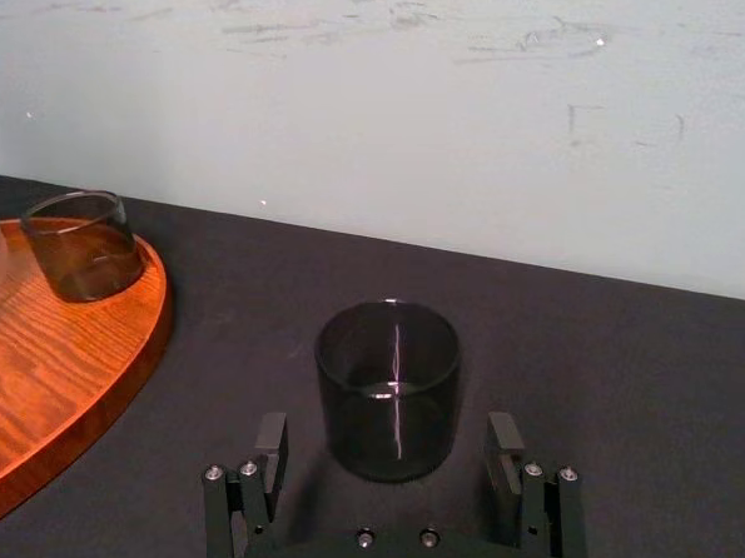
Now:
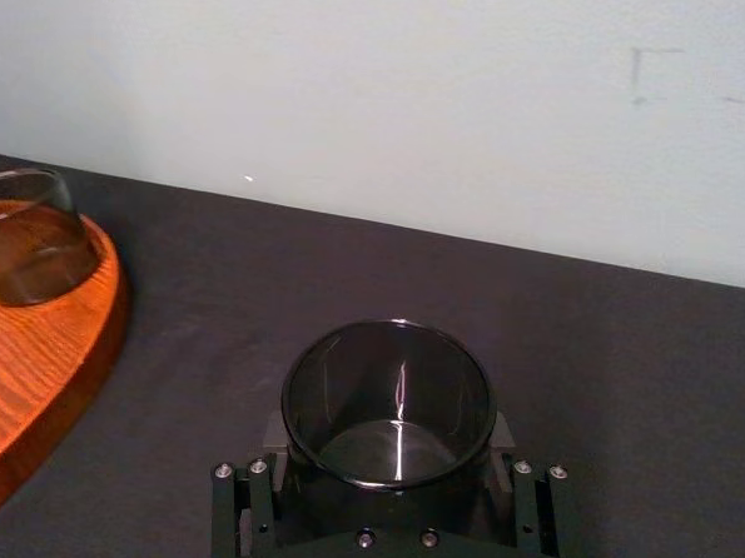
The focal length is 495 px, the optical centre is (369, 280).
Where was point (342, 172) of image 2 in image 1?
[345, 196]
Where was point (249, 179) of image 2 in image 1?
[263, 203]
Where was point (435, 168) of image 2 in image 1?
[421, 193]
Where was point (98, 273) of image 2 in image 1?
[144, 276]
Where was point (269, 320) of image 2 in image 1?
[290, 312]
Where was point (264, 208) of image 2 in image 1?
[278, 226]
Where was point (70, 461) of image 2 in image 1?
[143, 411]
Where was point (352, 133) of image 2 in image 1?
[354, 165]
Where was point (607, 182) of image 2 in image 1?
[556, 204]
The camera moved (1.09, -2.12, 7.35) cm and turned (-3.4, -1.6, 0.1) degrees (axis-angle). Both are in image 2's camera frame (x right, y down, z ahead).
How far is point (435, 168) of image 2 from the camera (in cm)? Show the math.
In image 1: (421, 193)
Lens distortion: small
With the camera's turn undone = (421, 193) rotated by (3.4, 1.6, -0.1) degrees = (436, 162)
Shift in y = 162 - 168 = -6 px, too small to triangulate
Depth ≈ 32.9 cm
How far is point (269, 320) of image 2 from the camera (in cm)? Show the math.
In image 1: (290, 312)
Lens distortion: small
With the camera's turn undone = (290, 312) rotated by (3.4, 1.6, -0.1) degrees = (304, 283)
Shift in y = 283 - 320 = -37 px
Pixels from centre = 283 - 280 = 3 px
Depth = (focal length · move down - pixels from centre · move ahead) / shift = (495 · (-2.12) - 3 · 7.35) / (-37) = (-1049.4 - 22.05) / (-37) = -1071.45 / (-37) = 29.0 cm
